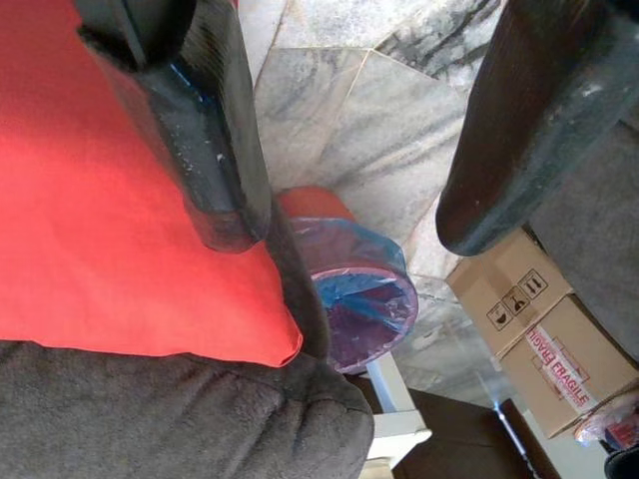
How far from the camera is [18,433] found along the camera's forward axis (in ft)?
0.51

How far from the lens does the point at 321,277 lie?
1.732ft

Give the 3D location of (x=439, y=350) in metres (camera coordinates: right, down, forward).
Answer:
(0.391, 0.353, 1.304)

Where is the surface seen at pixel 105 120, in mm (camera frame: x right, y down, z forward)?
(-80, -46, 142)

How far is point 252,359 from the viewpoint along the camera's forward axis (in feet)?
0.58

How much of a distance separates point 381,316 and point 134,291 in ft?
1.83

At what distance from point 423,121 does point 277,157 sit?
273 millimetres

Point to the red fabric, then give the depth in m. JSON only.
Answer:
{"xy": [109, 230], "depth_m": 0.138}

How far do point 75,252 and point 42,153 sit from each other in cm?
3.4

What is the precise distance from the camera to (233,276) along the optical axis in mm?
166

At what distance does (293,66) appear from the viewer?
0.59 meters

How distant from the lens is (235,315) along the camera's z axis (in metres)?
0.17

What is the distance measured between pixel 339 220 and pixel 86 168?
462 millimetres

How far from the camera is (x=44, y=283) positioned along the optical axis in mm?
135

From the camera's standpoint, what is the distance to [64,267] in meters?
0.14

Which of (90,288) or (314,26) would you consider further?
(314,26)

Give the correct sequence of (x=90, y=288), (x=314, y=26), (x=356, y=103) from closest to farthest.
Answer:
(x=90, y=288) → (x=314, y=26) → (x=356, y=103)

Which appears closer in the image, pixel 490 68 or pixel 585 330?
pixel 490 68
